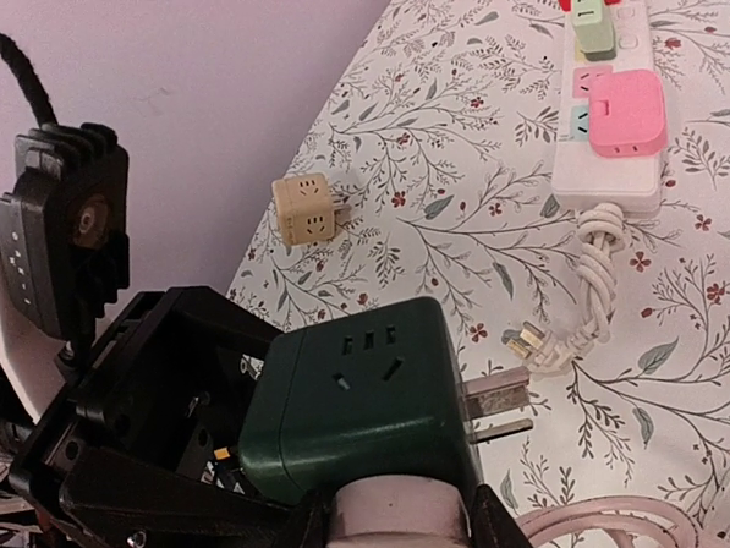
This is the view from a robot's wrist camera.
> Counting pixel columns from the left edge, does the green adapter at 360,398 sit in a higher-numbered column than the pink adapter at 626,98?
No.
> Facing the camera, which way do I nudge the beige cube at 302,198 so it gets nearer the pink adapter at 626,98, my right or left?
Left.
> If pixel rows were numbered from the bottom of the photo upward, which of the beige cube at 302,198 or the pink adapter at 626,98 would sit on a higher-numbered row?
The pink adapter.
> Consider two claims. First: the green adapter at 360,398 is farther from the lens than the pink adapter at 626,98. Second: the pink adapter at 626,98 is farther from the lens than the green adapter at 360,398. Which one is wrong, the first claim or the second claim?
The first claim.
> Seen from the wrist camera, if a straight sideways move brings the gripper against the beige cube at 302,198, which side of the beige cube at 302,198, right or left, stays untouched?
Left.
